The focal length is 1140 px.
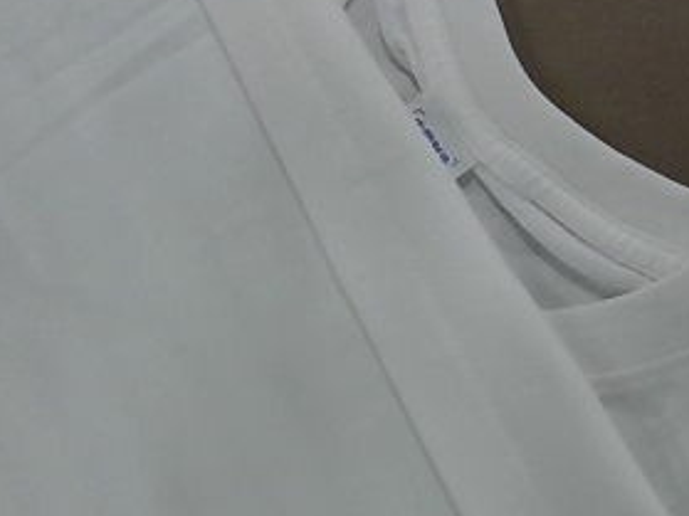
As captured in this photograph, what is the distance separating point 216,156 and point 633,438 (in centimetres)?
15.5

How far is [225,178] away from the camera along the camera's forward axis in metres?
0.361

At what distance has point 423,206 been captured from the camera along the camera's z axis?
0.336 metres

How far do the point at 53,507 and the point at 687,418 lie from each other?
19.3cm

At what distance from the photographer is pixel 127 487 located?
35.1cm

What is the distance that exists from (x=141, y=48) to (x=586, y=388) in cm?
18.5

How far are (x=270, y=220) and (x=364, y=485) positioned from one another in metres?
0.085

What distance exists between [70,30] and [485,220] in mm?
161

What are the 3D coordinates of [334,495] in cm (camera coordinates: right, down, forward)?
(-0.3, 6.7, 32.7)

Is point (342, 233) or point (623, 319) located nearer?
point (623, 319)

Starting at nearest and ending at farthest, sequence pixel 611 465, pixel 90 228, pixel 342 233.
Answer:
pixel 611 465 < pixel 342 233 < pixel 90 228

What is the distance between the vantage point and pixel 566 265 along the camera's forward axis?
1.048 feet

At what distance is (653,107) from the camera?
324mm

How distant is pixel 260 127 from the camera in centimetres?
36.0

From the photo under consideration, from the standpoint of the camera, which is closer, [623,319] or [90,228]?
[623,319]

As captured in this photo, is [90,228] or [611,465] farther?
[90,228]

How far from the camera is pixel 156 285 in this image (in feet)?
1.187

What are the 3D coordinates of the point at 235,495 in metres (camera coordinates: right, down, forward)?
(-0.031, 0.069, 0.337)

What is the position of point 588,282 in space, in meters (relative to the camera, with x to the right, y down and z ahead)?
(0.069, 0.007, 0.316)

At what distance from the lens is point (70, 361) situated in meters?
0.369

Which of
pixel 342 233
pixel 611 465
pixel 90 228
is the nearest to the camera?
pixel 611 465

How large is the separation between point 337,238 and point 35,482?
12.2cm

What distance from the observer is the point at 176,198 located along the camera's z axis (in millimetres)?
366
